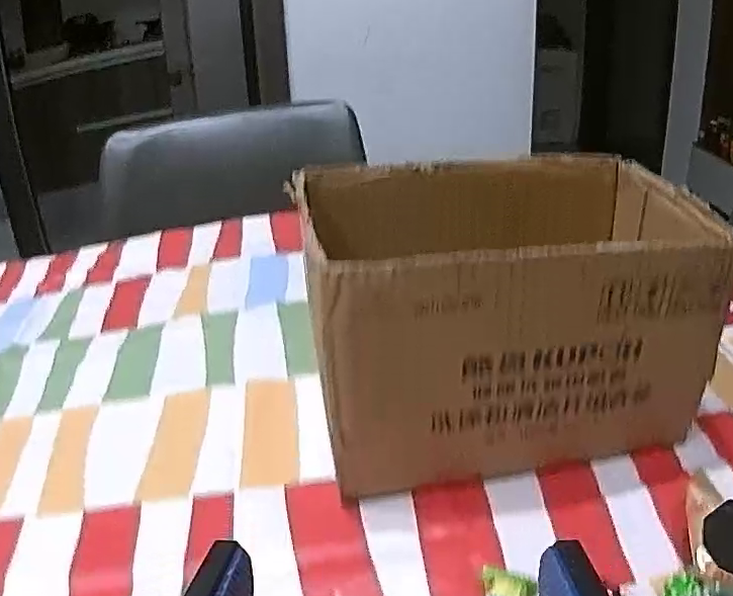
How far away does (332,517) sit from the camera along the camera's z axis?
333 millimetres

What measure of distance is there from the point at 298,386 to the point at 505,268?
8.44 inches

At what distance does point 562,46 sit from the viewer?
131.33 inches

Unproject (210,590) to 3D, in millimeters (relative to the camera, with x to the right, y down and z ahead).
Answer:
(-27, 48, 93)

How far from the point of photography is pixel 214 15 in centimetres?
142.2

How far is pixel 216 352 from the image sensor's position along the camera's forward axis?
48.6cm

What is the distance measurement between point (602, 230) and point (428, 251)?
5.18 inches

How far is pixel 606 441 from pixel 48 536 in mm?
347

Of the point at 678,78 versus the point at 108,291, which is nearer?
the point at 108,291

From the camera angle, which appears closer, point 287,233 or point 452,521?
point 452,521

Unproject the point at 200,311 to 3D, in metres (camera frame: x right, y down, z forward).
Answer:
(-0.149, 0.009, 0.549)

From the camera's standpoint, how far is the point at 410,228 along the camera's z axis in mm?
415

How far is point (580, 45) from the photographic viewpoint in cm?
332.5

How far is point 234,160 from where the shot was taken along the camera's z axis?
0.818m

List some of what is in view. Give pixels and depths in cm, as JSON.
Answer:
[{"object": "open cardboard box", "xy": [520, 325], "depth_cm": 29.2}, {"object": "striped tablecloth", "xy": [80, 436], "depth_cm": 40.4}]

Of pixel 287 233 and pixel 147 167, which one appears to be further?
pixel 147 167

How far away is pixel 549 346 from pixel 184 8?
1.525 meters

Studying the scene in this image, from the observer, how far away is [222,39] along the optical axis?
4.746 ft
